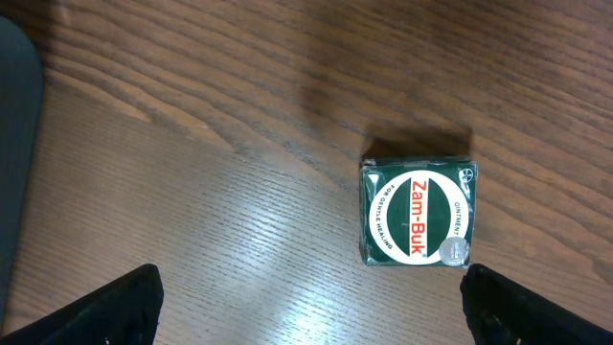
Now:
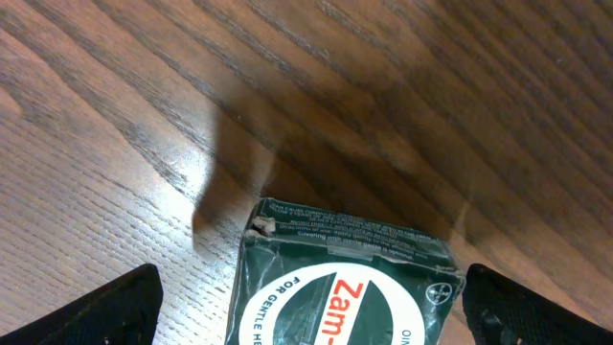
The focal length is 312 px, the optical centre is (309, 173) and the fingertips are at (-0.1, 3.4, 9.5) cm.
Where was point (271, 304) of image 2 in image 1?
[382, 203]
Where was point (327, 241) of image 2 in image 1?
[402, 162]
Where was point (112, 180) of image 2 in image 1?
[281, 173]
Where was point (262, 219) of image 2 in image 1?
[369, 160]
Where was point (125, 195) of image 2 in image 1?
[289, 179]
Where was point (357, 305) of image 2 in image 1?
[426, 194]
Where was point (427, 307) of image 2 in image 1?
[463, 185]
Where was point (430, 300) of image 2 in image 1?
[463, 180]
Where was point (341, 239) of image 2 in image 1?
[409, 161]
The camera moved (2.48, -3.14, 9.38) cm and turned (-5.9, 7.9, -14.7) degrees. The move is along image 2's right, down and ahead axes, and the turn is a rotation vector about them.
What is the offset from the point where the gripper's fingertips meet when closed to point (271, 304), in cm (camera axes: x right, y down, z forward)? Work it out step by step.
In image 1: (382, 203)
Lens distortion: small
Without the rotation = (382, 203) rotated by (5.9, -7.9, 14.7) degrees = (332, 182)
Disparity in y = 182 − 304 = -122 px
Pixels from centre = 182 − 173 = 9 px
Depth = (focal length × move down − pixels from centre × move ahead) / disparity = (312 × (-3.14) − 9 × 9.38) / (-122) = (-979.68 − 84.42) / (-122) = -1064.1 / (-122) = 8.7 cm
Right of the camera = (x − centre x) × depth / focal length = (271 − 309) × 8.7 / 312 = -1.1 cm
Down from the camera = (y − centre y) × depth / focal length = (304 − 173) × 8.7 / 312 = 3.7 cm
From the fingertips = (right, down, depth) − fingertips = (-1.1, 3.7, 8.7) − (-0.1, 3.4, 9.5) = (-1.0, 0.3, -0.8) cm
Would the fingertips close on that exact spot? yes
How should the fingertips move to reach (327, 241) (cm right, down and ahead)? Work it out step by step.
In image 1: (402, 162)
Lens distortion: small
Without the rotation = (402, 162) rotated by (5.9, -7.9, 14.7) degrees = (361, 149)
Disparity in y = 149 − 241 = -92 px
Pixels from centre = 149 − 173 = -24 px
Depth = (focal length × move down − pixels from centre × move ahead) / disparity = (312 × (-3.14) − (-24) × 9.38) / (-92) = (-979.68 − (-225.12)) / (-92) = -754.56 / (-92) = 8.2 cm
Right of the camera = (x − centre x) × depth / focal length = (327 − 309) × 8.2 / 312 = 0.5 cm
Down from the camera = (y − centre y) × depth / focal length = (241 − 173) × 8.2 / 312 = 1.8 cm
From the fingertips = (right, down, depth) − fingertips = (0.5, 1.8, 8.2) − (-0.1, 3.4, 9.5) = (0.6, -1.6, -1.3) cm
Would the fingertips close on that exact spot? no
